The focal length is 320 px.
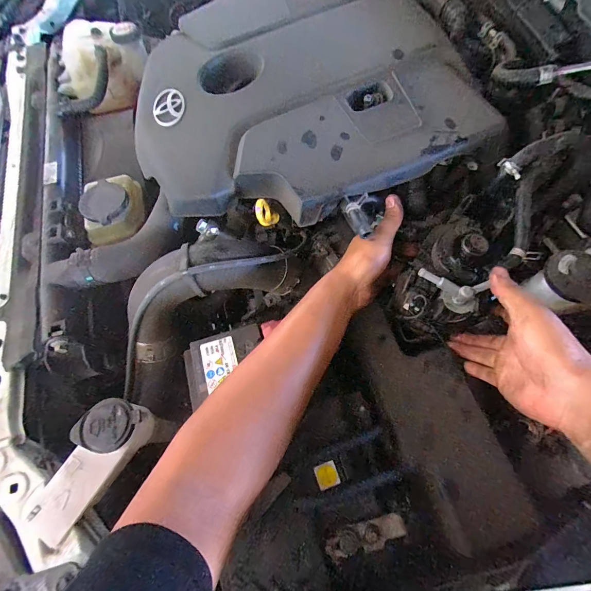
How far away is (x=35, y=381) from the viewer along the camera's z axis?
38.3 cm

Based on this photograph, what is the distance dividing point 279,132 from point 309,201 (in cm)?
11.2

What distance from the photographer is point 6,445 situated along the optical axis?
13.86 inches

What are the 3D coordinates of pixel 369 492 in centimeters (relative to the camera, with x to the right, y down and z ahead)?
(7.7, 20.5, 33.2)

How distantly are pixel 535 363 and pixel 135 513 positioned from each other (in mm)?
327

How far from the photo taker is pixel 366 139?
386 mm

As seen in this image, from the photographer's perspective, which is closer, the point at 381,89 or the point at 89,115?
the point at 381,89

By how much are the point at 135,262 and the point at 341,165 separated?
30.1cm

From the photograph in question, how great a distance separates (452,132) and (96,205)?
463 millimetres

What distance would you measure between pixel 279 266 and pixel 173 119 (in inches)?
9.96

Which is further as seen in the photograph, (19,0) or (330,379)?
(19,0)

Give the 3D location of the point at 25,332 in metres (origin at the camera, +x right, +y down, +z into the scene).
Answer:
(-0.340, 0.046, 0.403)

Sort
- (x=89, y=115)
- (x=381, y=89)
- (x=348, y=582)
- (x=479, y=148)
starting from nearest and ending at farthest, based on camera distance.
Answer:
(x=348, y=582) < (x=479, y=148) < (x=381, y=89) < (x=89, y=115)

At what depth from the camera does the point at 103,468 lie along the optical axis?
325mm

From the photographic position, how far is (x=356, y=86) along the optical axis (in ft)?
1.367

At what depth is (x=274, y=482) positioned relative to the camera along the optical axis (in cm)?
31.3

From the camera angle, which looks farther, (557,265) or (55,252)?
(55,252)

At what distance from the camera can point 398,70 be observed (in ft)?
1.357

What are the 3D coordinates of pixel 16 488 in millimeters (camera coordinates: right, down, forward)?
(-292, 203, 335)

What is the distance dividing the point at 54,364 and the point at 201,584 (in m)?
0.319

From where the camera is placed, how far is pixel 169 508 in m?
0.222

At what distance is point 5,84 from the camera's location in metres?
0.587

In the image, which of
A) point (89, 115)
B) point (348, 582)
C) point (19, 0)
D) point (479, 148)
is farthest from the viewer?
point (19, 0)
